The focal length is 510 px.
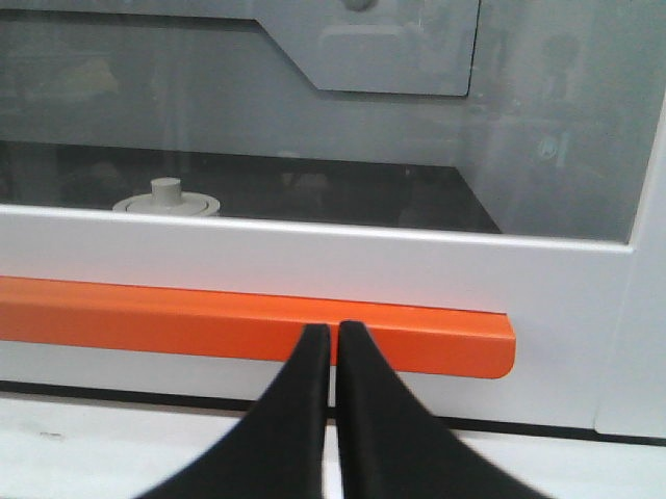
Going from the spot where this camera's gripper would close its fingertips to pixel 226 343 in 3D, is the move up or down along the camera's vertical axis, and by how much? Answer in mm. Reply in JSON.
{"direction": "down", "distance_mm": 28}

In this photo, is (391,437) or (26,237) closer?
(391,437)

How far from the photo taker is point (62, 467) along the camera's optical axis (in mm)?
257

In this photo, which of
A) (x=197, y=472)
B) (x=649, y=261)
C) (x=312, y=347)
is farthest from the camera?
(x=649, y=261)

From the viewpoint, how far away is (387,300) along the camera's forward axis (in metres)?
0.28

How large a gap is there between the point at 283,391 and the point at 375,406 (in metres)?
0.02

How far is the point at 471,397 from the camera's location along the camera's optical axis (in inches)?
11.38

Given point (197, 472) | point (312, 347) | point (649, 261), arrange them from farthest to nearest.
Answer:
1. point (649, 261)
2. point (312, 347)
3. point (197, 472)

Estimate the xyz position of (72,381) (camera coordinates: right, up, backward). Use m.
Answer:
(-0.153, -0.086, -0.302)

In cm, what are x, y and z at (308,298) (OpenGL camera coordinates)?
(-1.4, -3.6, -28.1)

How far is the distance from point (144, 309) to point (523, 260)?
198 mm

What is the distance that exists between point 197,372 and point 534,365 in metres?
0.19

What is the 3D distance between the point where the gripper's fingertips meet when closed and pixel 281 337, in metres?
0.15

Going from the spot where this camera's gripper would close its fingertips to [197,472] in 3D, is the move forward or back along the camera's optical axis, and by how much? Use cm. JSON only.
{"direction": "back", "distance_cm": 5.8}

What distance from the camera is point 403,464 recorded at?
0.07 m

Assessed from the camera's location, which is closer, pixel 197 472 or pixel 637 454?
pixel 197 472

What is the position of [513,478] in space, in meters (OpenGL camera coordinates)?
(0.022, -0.030, -0.062)

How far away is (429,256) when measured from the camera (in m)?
0.27

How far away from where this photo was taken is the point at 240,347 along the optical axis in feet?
0.89

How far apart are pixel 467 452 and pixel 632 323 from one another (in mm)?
241

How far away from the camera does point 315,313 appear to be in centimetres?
26.9

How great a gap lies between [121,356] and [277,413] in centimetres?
24.8

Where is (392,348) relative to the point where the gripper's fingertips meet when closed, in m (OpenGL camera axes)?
(0.030, -0.029, -0.143)

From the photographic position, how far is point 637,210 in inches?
10.09

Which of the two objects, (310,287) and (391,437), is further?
(310,287)

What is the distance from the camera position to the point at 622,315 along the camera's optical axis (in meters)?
0.27

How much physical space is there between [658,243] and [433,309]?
0.11 metres
